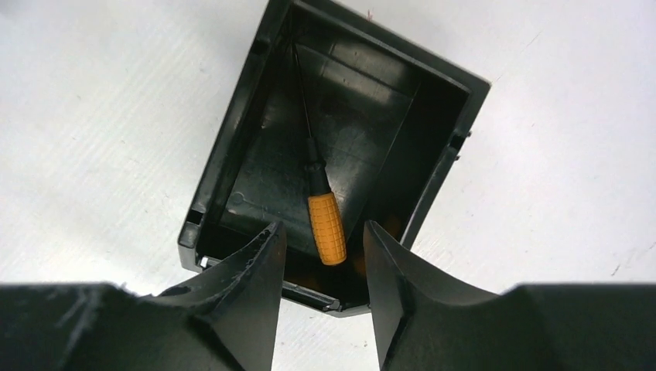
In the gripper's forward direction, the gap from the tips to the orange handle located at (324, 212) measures 5.8 cm.
